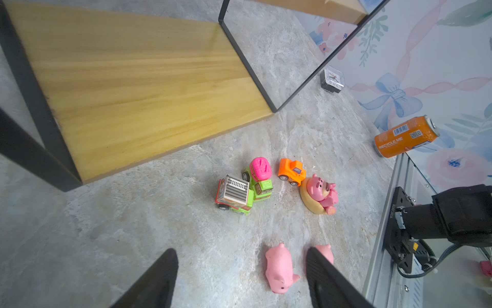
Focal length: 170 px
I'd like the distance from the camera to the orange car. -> The camera is 26.4 cm from the orange car.
